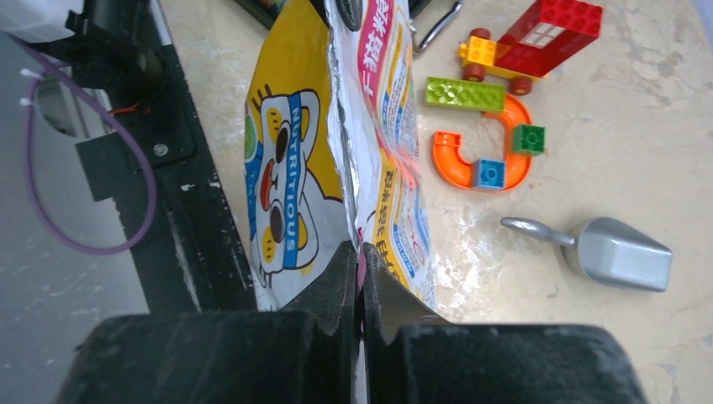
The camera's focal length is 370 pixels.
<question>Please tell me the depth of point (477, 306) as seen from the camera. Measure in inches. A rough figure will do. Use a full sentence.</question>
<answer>The estimated depth of point (477, 306) from the camera is 17 inches.</answer>
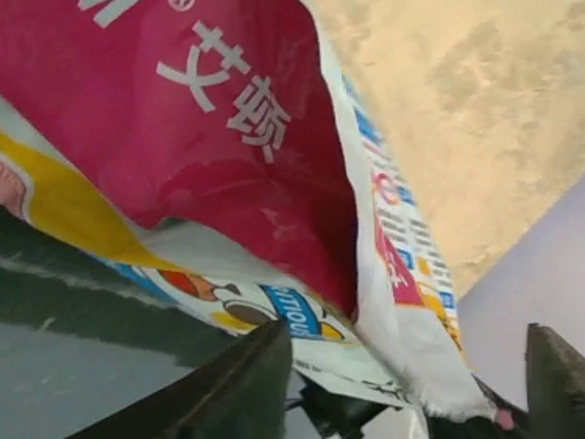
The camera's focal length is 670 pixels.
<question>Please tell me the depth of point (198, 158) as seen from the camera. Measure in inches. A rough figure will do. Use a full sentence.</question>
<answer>The estimated depth of point (198, 158) from the camera is 9 inches.</answer>
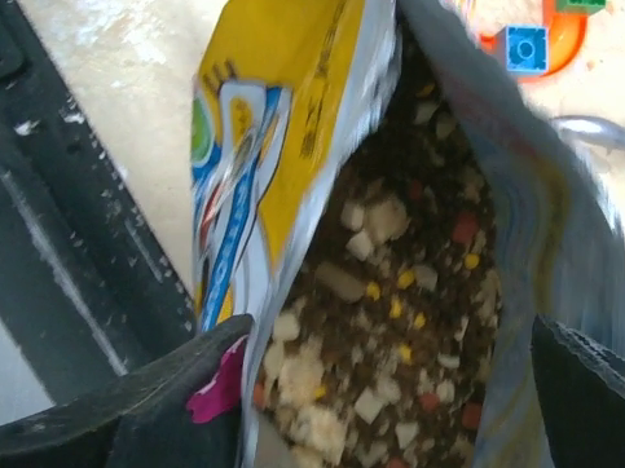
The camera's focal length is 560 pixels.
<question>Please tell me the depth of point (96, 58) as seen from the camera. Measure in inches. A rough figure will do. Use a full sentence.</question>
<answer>The estimated depth of point (96, 58) from the camera is 16 inches.</answer>
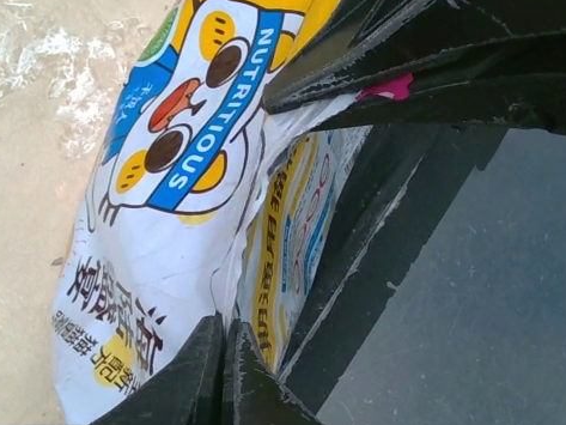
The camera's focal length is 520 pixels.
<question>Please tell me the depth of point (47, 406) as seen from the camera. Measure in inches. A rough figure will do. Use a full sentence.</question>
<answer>The estimated depth of point (47, 406) from the camera is 15 inches.</answer>
